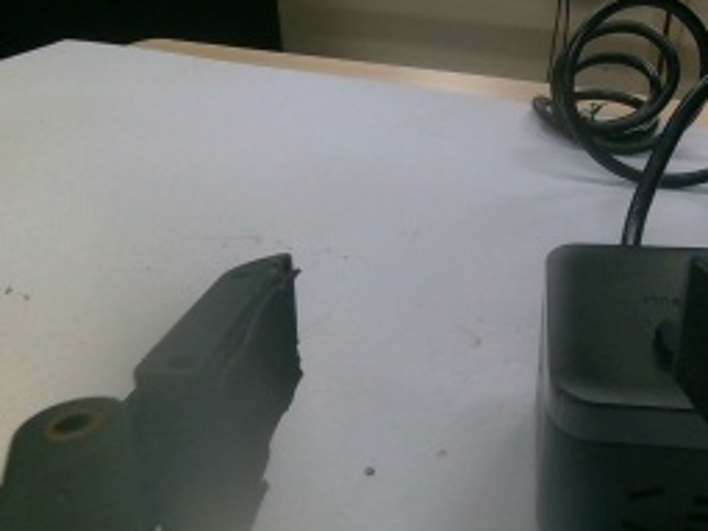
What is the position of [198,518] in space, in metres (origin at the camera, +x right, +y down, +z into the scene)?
(-0.019, 0.032, 0.080)

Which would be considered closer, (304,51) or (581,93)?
(581,93)

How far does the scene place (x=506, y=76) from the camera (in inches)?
58.34

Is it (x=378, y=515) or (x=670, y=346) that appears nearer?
(x=670, y=346)

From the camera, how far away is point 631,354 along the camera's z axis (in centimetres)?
12.4

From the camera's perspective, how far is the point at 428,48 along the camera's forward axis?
1.558 meters

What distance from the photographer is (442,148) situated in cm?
35.6

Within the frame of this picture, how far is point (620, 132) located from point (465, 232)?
0.424 ft

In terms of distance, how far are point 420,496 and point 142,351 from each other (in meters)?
0.122

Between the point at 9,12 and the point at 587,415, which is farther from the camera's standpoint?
the point at 9,12

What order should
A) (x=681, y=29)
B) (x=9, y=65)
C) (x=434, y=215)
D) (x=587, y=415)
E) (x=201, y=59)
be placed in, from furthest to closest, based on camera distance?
(x=681, y=29) > (x=9, y=65) > (x=201, y=59) > (x=434, y=215) > (x=587, y=415)

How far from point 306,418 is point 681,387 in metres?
0.119

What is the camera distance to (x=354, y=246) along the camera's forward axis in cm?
27.9

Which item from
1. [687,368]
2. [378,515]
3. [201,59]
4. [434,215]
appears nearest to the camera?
[687,368]

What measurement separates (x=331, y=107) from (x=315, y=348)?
0.247 metres

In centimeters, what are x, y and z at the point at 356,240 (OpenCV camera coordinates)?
(0.2, -1.2, 28.1)

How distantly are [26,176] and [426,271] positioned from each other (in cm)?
26.0

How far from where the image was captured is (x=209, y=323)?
86 millimetres

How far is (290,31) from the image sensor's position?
69.32 inches

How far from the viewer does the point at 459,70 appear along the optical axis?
1.543 m

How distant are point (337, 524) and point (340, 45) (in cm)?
167.9

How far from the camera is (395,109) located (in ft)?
1.356

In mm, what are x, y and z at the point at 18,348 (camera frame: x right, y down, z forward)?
(-126, 31, 246)
